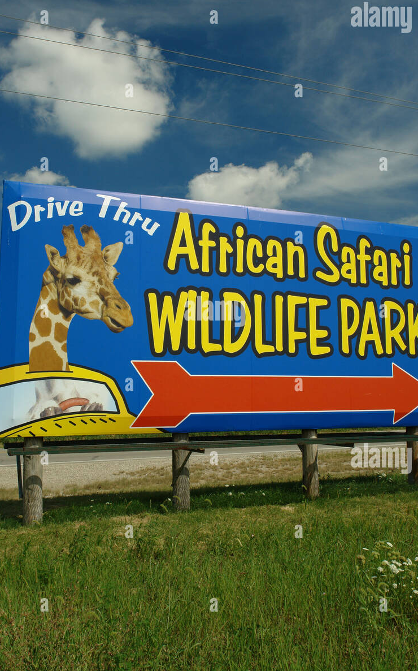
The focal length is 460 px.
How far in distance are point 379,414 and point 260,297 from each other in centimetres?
393

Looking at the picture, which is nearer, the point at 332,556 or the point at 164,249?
the point at 332,556

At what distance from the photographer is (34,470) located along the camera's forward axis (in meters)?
8.23

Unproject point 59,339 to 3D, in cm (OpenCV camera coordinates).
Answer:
(-268, 7, 839)

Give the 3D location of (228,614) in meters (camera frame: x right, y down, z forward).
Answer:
(0.18, 2.49, 4.13)

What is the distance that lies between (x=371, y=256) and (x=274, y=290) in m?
2.81

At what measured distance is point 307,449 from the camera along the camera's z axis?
1023 cm

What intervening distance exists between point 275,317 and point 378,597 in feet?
20.6

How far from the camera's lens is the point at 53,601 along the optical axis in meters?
4.38

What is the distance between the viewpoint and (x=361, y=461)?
51.4ft

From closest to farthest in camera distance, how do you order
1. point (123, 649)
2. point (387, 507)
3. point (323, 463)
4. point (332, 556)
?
point (123, 649), point (332, 556), point (387, 507), point (323, 463)

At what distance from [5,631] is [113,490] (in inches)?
335

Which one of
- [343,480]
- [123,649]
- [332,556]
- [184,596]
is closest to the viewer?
[123,649]

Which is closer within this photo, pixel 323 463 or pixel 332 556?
pixel 332 556

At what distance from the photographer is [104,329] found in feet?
28.4

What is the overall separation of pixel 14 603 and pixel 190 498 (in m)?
5.78

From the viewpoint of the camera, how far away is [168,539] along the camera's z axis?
6461 millimetres

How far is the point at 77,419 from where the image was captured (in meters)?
8.44

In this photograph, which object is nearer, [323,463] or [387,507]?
[387,507]

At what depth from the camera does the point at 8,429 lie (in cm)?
807

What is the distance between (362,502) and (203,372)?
4.21 meters

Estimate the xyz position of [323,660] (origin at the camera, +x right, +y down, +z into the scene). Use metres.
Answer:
(0.84, 2.38, 3.39)

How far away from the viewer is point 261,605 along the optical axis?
425 cm
